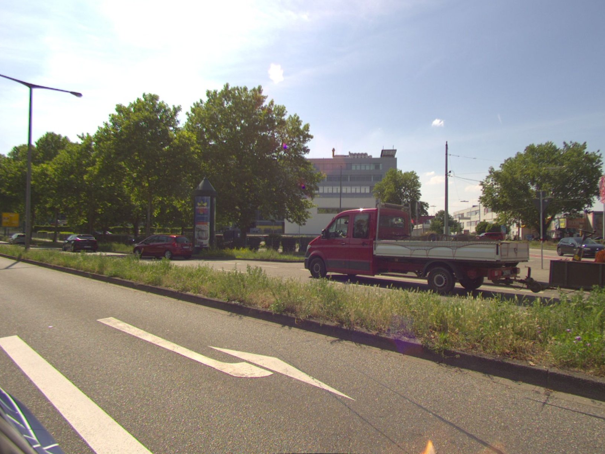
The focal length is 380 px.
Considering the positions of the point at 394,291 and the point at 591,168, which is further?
the point at 591,168

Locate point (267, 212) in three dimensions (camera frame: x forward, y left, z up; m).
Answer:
(39.15, 3.60, 1.51)

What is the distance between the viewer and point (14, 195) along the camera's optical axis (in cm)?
5080

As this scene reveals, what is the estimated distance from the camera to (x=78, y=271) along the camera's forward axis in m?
13.1

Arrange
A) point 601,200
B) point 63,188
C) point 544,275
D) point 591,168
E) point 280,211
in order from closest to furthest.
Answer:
point 544,275
point 280,211
point 63,188
point 601,200
point 591,168

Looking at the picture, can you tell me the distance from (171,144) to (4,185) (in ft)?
150

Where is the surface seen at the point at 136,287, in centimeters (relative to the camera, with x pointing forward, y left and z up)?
(956, 410, -146)

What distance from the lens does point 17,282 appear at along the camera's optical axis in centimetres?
1153

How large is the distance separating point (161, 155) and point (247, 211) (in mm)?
8574

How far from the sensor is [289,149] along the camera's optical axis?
36.9 meters

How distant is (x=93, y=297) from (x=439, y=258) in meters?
8.19

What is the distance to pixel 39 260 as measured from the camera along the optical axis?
1714 cm

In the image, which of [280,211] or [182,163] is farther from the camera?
[280,211]

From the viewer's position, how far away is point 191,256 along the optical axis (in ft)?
74.7

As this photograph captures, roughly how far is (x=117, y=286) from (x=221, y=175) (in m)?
28.6

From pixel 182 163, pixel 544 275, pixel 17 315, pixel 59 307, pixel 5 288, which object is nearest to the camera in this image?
pixel 17 315

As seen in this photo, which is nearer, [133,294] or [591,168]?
[133,294]

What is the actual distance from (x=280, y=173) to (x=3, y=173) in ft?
126

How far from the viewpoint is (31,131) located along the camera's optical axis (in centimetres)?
2299

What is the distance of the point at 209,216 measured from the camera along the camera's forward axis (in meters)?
26.2

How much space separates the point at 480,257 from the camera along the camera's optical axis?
861cm

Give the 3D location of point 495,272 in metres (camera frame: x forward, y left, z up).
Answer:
(8.78, -4.59, -1.05)

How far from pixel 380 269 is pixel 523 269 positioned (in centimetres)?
367
